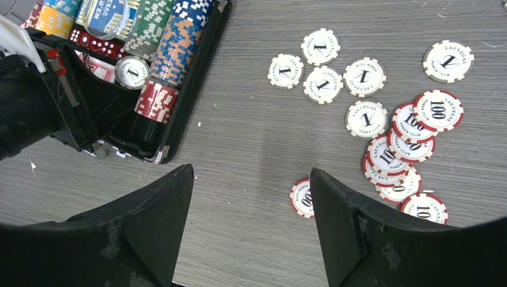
Question: how far away is the white chip located at (323, 85) from the camera in this shot
Report lengths in cm.
Answer: That's 26 cm.

Question: Quick check: width of the white chip located at (323, 85), in cm?
Answer: Close to 4 cm.

